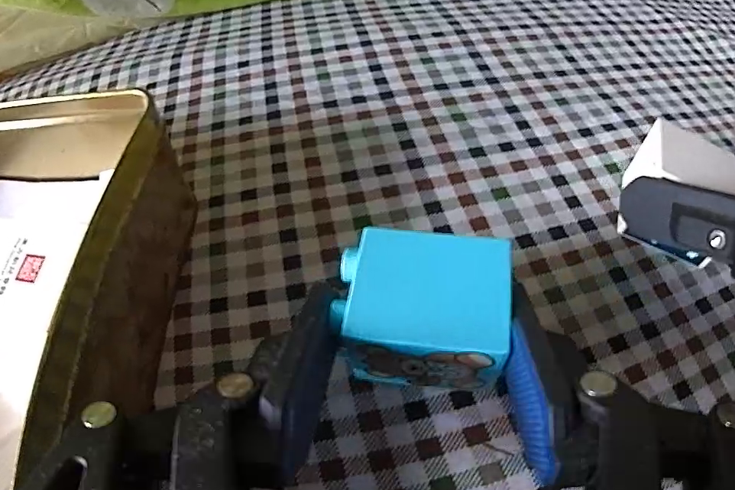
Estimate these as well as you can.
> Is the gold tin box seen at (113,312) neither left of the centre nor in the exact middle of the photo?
no
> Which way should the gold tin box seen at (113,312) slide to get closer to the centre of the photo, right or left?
right
